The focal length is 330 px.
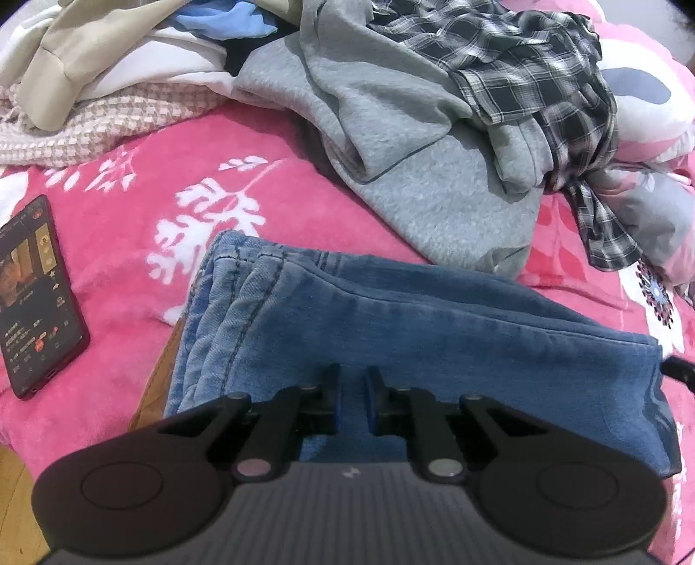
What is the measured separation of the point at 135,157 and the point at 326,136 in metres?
0.173

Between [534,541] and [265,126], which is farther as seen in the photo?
[265,126]

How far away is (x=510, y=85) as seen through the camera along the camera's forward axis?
0.244 meters

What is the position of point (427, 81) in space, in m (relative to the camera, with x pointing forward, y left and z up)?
(0.250, -0.074, 0.205)

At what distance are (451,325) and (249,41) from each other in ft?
1.047

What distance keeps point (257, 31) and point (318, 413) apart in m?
0.331

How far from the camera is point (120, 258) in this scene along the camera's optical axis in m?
0.176

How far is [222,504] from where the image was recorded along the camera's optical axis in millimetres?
48

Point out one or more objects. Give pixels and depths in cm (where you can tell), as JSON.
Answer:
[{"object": "pink bed cover", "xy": [143, 183], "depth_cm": 21.1}, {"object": "lit phone", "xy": [37, 300]}, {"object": "folded jeans", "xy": [391, 322], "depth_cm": 16.9}]

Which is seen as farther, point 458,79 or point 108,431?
point 458,79

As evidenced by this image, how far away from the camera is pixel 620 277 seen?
1.103 ft

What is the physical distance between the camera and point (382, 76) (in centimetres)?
24.0

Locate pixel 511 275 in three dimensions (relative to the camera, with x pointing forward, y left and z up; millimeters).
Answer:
(241, -131, 19)

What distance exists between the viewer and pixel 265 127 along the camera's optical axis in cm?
28.0

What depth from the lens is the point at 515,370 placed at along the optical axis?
0.181 metres

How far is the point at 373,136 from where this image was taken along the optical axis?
23.5cm

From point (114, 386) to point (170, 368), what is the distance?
53 millimetres

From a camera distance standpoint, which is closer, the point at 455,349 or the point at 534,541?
the point at 534,541
